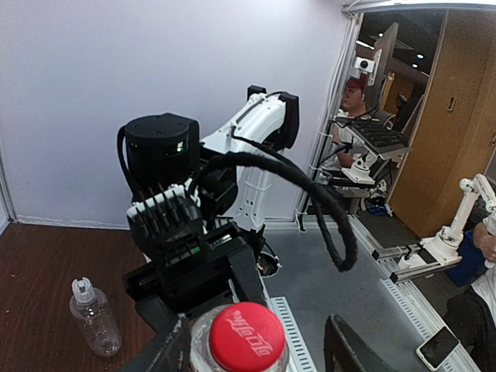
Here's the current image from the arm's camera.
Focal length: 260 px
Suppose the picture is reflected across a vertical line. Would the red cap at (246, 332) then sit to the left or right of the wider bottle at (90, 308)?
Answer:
left
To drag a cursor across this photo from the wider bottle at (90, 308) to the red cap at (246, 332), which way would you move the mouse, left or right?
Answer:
right
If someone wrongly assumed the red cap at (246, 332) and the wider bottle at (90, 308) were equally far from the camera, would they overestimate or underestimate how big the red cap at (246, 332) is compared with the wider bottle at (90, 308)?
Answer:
overestimate
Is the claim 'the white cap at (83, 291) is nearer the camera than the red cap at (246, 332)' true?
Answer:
no
